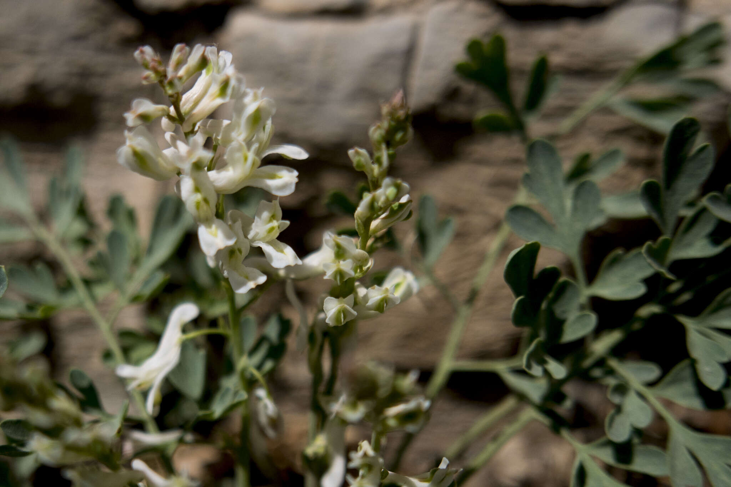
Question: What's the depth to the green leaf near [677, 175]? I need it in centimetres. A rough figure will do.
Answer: The depth is 13 centimetres.

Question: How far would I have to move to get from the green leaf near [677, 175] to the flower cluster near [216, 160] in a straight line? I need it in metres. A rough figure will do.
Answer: Roughly 0.09 metres in a straight line.

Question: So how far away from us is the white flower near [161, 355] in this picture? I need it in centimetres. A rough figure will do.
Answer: 12 centimetres or so.

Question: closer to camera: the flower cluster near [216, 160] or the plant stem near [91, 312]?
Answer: Should be the flower cluster.

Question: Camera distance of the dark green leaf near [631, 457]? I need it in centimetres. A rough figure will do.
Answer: The camera is 13 centimetres from the dark green leaf near [631, 457].

